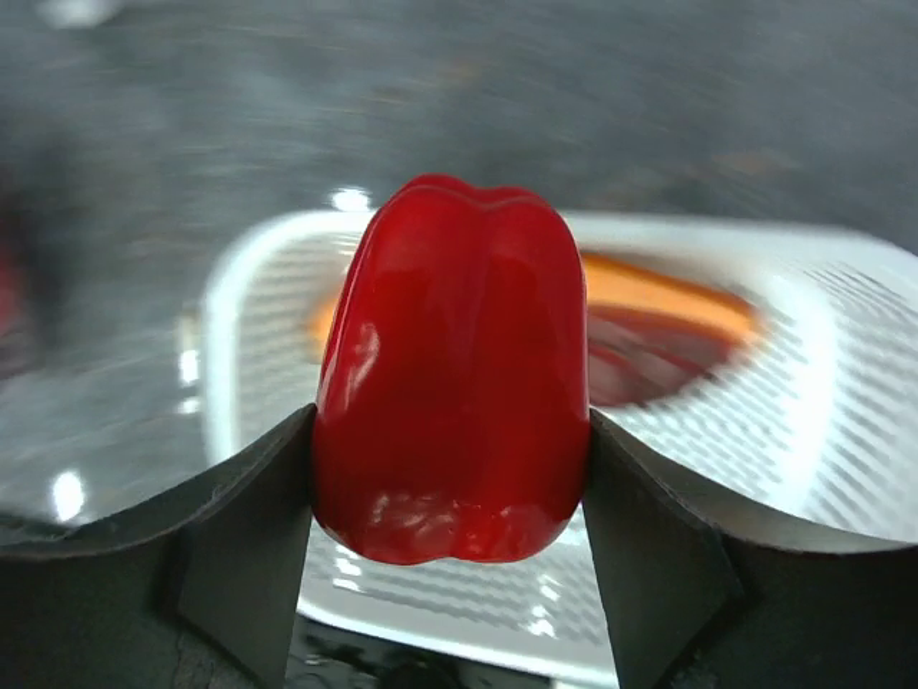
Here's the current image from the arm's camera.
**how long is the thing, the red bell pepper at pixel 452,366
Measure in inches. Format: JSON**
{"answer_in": 3.4}

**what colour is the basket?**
white

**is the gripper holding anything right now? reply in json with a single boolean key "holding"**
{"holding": true}

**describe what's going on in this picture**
a gripper with two dark fingers is holding a shiny red bell pepper above a white basket. inside the basket there's a long orange thing that looks like a carrot, next to something dark red. the basket sits on a mottled grey surface, and most of the background is blurry.

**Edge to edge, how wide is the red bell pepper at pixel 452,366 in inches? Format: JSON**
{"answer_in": 2.3}

